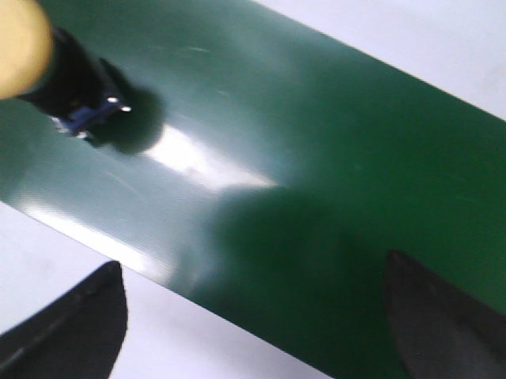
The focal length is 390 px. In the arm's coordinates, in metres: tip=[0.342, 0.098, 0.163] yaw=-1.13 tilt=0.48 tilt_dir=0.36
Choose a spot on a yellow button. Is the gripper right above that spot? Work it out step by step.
Yellow button: at (25, 28)
Where the gripper would land: (253, 264)
Error right in the picture ≈ -0.065 m
Error up in the picture ≈ 0.075 m
Picture right, in the arm's axes = (cos(yaw), sin(yaw)) = (cos(-1.13), sin(-1.13)) = (0.427, -0.904)
Picture up, in the arm's axes = (-sin(yaw), cos(yaw)) = (0.904, 0.427)
Move = error right * picture right + error up * picture up = -0.065 * (0.427, -0.904) + 0.075 * (0.904, 0.427) = (0.040, 0.091) m
New position = tip + move = (0.342, 0.098) + (0.040, 0.091) = (0.382, 0.189) m
Length of the move = sqrt(0.040^2 + 0.091^2) = 0.099 m
Lined up (within 0.02 m)? 0.099 >= 0.02, so no
